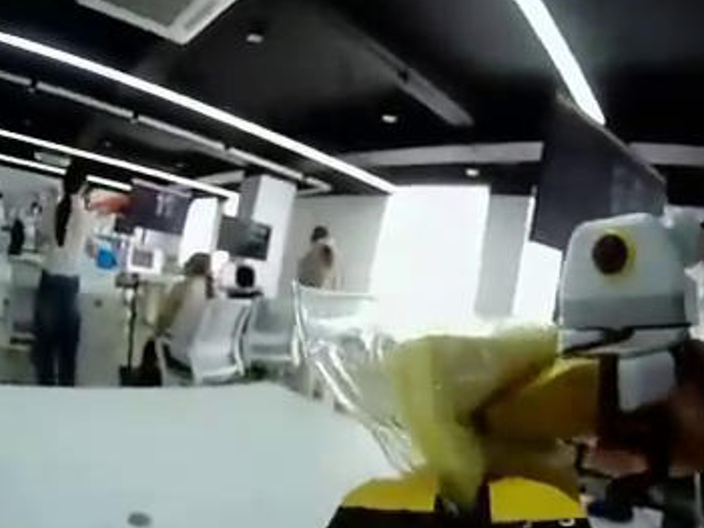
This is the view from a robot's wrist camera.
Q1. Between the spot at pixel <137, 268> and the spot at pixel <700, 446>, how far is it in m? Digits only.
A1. 3.39

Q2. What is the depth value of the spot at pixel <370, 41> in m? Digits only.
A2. 2.70

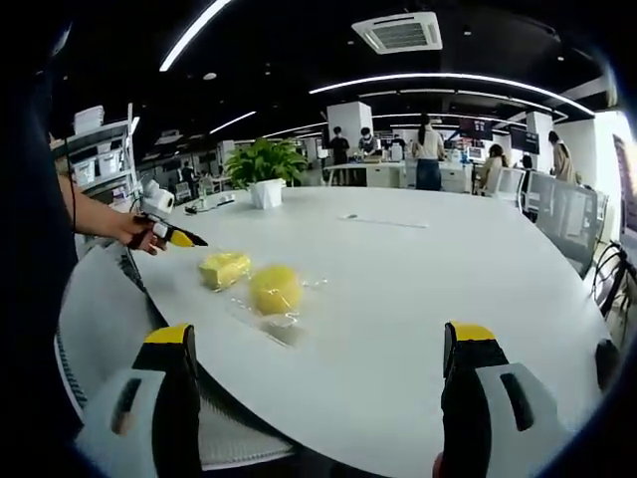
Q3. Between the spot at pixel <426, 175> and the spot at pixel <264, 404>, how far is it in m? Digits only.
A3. 2.83

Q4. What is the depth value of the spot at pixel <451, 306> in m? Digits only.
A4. 0.25

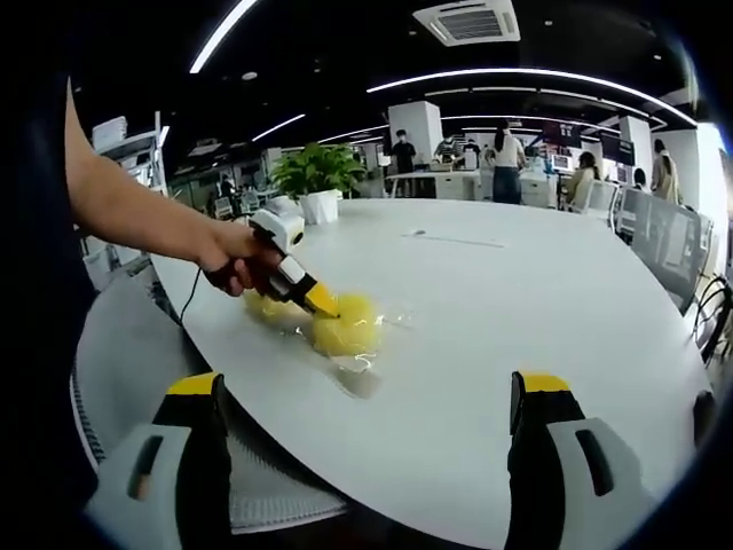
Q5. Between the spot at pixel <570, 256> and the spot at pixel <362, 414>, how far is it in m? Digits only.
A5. 0.55

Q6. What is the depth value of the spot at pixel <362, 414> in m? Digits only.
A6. 0.20

